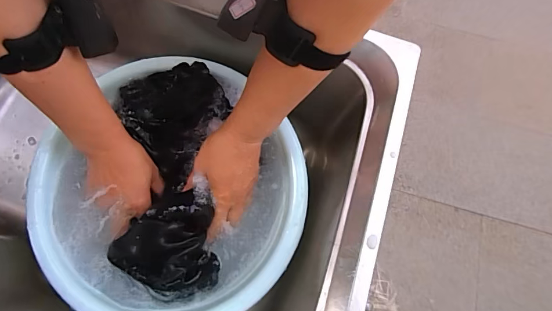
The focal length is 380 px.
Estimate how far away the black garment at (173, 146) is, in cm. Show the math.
Endpoints: (176, 64), (162, 299)
Physical size ≈ 29.3 cm
Size in the image = √((176 - 162)² + (299 - 64)²) = 235 px
Depth = focal length × physical size / size in the image = 380 × 29.3 / 235 = 47.4 cm
